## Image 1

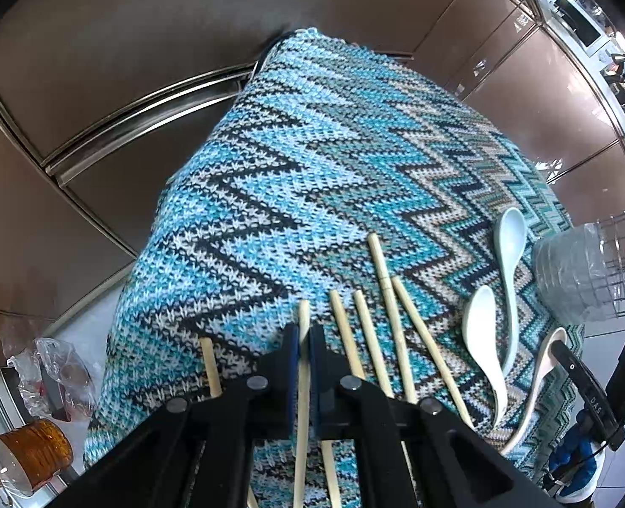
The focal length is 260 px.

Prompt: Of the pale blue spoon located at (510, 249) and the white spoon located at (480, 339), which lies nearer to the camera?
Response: the white spoon

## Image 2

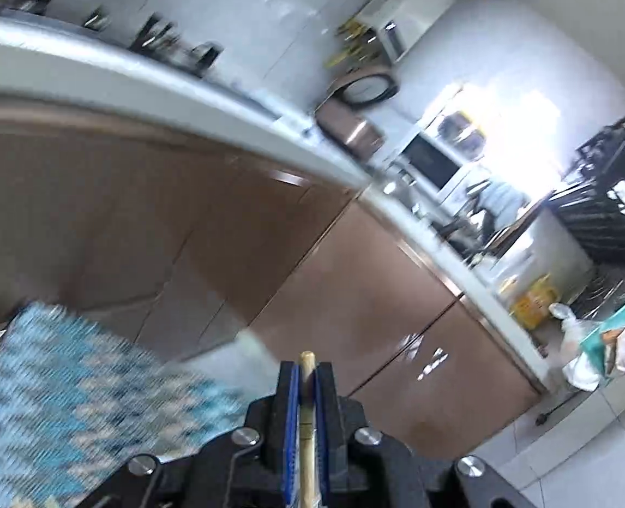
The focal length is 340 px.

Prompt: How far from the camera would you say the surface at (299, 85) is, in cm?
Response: 130.0 centimeters

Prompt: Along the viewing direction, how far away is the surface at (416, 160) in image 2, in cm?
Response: 147.1 centimeters

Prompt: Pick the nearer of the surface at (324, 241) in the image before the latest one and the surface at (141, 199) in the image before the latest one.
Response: the surface at (324, 241) in the image before the latest one

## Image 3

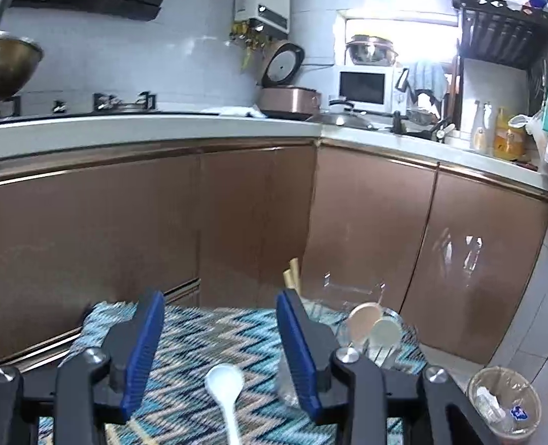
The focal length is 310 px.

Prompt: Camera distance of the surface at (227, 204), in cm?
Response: 76.5 centimeters

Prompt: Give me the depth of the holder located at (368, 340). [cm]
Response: 36.5 centimeters

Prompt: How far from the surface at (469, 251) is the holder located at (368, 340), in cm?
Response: 78.5 centimeters

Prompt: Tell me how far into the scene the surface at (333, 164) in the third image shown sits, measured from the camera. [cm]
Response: 112.2 centimeters

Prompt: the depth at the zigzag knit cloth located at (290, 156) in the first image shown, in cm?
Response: 15.5 centimeters

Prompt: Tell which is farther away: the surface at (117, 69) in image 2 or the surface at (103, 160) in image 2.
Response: the surface at (103, 160) in image 2

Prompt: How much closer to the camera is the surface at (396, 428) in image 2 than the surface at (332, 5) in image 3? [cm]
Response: 41.3 centimeters

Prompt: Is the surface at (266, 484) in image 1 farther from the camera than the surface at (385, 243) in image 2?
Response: no

